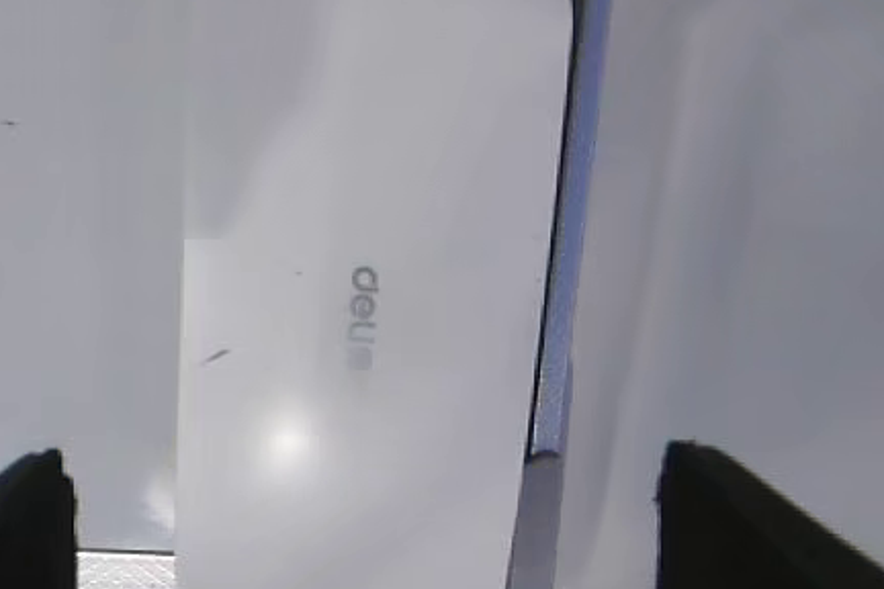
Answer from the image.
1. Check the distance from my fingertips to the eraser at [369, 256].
roughly 2.3 in
